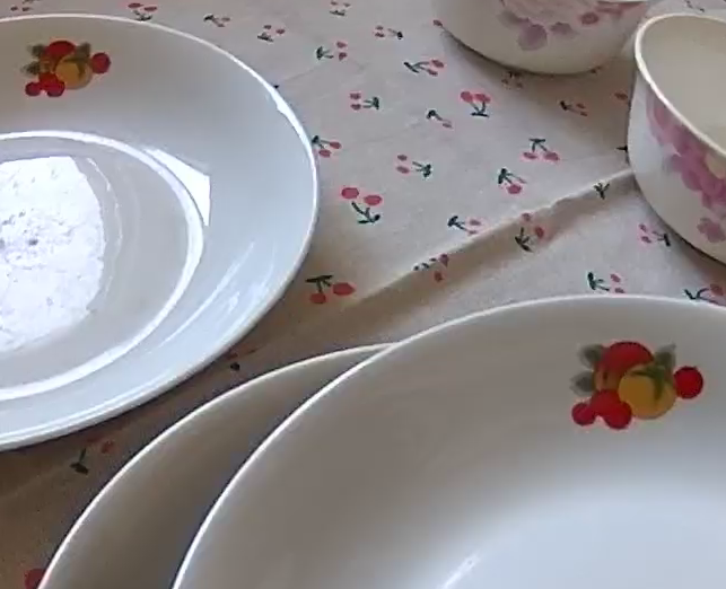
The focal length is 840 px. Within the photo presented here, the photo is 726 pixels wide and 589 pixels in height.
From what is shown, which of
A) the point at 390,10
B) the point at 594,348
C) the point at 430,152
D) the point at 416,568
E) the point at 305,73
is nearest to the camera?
the point at 416,568

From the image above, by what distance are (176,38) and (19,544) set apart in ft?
0.564

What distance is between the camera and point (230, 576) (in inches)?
5.53

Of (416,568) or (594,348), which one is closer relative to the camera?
(416,568)

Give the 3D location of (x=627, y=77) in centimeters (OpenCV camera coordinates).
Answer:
(11.9, -10.2, 36.3)

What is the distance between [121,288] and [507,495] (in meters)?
0.123

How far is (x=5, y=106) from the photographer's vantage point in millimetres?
271

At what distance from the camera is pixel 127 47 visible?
27.3 centimetres

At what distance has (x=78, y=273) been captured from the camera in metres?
0.233

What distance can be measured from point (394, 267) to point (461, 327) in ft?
0.267

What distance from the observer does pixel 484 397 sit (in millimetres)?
175

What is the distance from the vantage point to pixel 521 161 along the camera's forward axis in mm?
303

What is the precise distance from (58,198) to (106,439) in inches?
3.69

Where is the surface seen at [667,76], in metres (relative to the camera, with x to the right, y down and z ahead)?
(0.111, -0.083, 0.289)

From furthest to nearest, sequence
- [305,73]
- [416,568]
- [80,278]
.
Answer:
[305,73] > [80,278] > [416,568]

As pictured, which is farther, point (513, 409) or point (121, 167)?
point (121, 167)

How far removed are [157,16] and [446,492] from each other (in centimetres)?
26.1

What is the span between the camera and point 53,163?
0.264m

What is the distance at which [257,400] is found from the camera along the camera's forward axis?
0.555 ft

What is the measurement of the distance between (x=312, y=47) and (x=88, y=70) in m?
0.098

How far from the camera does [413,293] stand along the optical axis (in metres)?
0.243

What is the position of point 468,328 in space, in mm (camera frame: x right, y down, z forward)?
(22, 7, 175)

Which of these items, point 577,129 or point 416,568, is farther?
point 577,129
